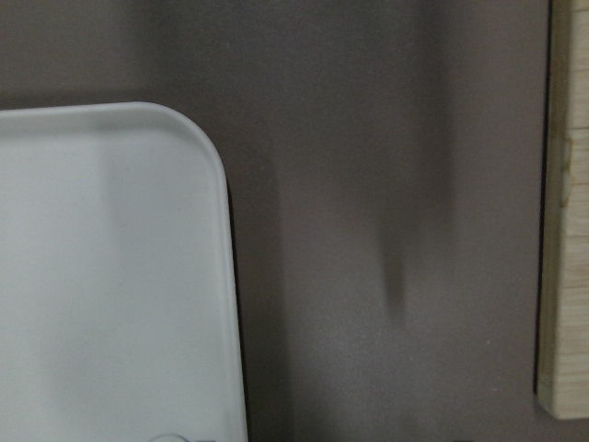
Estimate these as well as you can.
Question: Can you tell me whether the surface at (x=349, y=42) or the surface at (x=454, y=420) is closer to the camera?
Answer: surface at (x=349, y=42)

Question: how far away is the surface at (x=53, y=185) from the camera in this shot
(Unit: mm) Leave out the unit.
Answer: 192

Question: How much distance separates the camera from the surface at (x=256, y=343), in mm? Leave out the unit.
Answer: 206

Question: Compute the depth of the surface at (x=1, y=305) in camera coordinates. (Unit: mm) Leave out the unit.
Answer: 202

Question: I'm checking: the surface at (x=399, y=252) further than 400 mm from the camera? Return a boolean.
Answer: false

